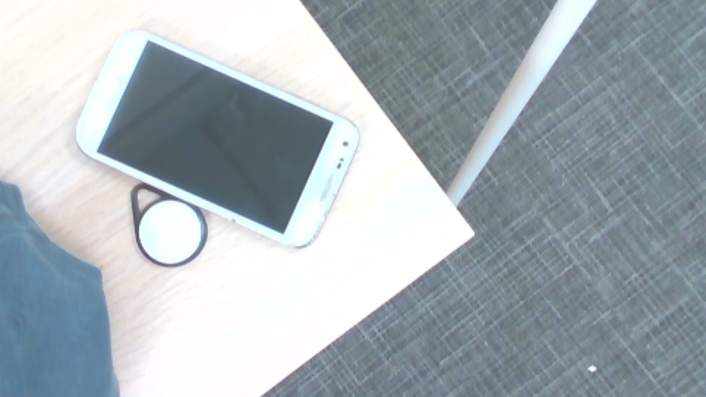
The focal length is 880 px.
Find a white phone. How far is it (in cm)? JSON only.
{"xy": [217, 135], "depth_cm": 43.1}
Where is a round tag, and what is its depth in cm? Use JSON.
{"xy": [170, 232], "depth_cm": 43.3}
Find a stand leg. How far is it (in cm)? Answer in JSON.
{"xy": [571, 8], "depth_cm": 65.1}
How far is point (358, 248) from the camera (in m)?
0.437
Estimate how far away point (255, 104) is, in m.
0.431
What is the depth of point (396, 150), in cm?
43.9
